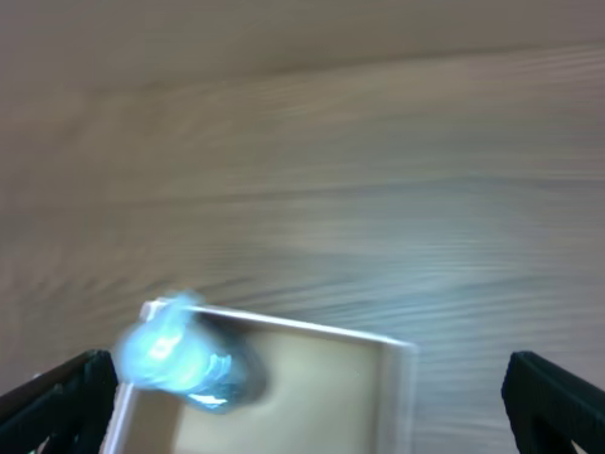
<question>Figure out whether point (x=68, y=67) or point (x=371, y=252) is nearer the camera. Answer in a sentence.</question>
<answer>In the depth comparison of point (x=371, y=252) and point (x=68, y=67), the closer one is point (x=371, y=252).</answer>
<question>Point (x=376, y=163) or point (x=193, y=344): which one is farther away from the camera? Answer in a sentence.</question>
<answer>Between point (x=376, y=163) and point (x=193, y=344), the greater distance from the camera belongs to point (x=376, y=163).</answer>
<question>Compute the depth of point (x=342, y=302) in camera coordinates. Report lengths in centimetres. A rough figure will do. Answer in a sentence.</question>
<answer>The depth of point (x=342, y=302) is 38 cm.</answer>
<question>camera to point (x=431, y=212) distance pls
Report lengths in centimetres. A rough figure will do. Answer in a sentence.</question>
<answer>Point (x=431, y=212) has a depth from the camera of 40 cm.</answer>
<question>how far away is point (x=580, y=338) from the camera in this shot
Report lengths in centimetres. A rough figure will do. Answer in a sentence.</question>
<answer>Along the camera's viewing axis, point (x=580, y=338) is 34 cm out.</answer>
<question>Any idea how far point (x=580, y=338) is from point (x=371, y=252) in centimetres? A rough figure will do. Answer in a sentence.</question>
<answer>Going straight from point (x=580, y=338) to point (x=371, y=252) covers 19 cm.</answer>
